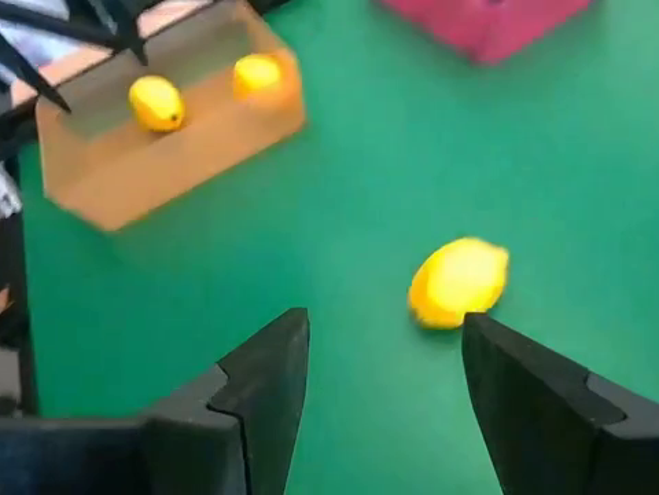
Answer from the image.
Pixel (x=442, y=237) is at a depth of 350 millimeters.
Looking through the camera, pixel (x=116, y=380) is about 357 millimeters away.
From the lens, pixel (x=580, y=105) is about 386 millimeters away.
